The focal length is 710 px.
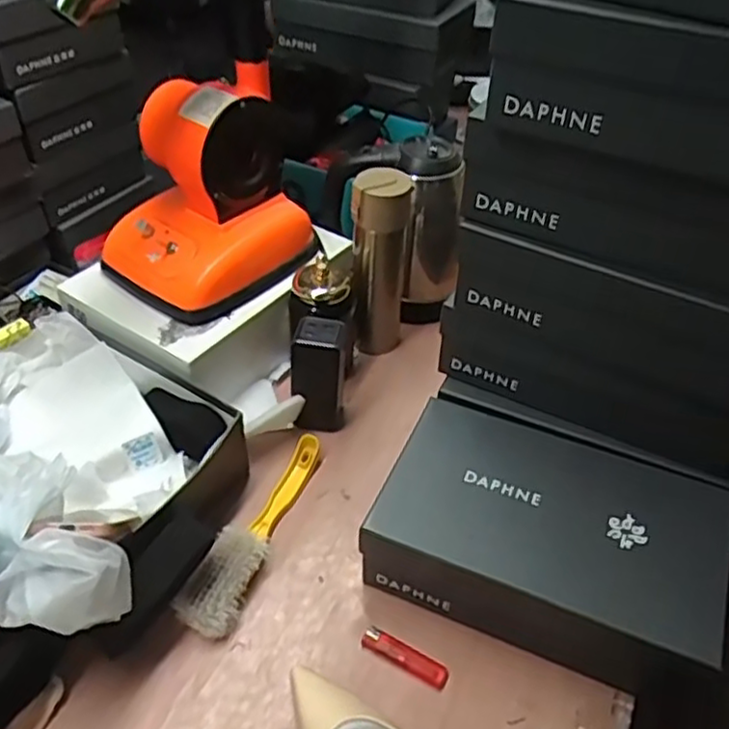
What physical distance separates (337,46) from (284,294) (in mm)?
517

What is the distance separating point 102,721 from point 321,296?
0.459 metres

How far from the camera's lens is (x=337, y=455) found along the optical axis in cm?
80.6

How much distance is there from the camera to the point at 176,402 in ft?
2.501

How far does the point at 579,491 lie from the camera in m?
0.646

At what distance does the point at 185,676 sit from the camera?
629 mm

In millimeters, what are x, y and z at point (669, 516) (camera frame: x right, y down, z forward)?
(270, 134, 627)

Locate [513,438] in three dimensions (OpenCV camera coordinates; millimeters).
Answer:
(146, 72, 697)

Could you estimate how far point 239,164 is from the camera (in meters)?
0.772

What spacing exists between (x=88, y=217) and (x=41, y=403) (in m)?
0.300

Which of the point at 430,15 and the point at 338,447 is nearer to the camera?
the point at 338,447

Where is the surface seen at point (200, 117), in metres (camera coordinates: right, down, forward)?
(-0.171, -0.257, 0.731)

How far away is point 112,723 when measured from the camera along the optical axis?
60.0 cm

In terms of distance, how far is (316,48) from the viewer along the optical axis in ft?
3.650

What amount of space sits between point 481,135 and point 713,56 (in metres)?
0.178

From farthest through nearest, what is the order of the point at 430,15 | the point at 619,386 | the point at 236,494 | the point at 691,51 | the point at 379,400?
the point at 430,15
the point at 379,400
the point at 236,494
the point at 619,386
the point at 691,51

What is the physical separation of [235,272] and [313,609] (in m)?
0.371

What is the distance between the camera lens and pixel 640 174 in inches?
20.32

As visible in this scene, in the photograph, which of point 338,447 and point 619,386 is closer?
point 619,386

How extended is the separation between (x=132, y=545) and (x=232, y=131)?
0.428 m

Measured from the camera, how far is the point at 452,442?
684 mm

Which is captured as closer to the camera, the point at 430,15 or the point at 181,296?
the point at 181,296

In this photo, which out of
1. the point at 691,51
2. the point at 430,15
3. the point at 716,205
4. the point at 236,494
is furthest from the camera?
the point at 430,15
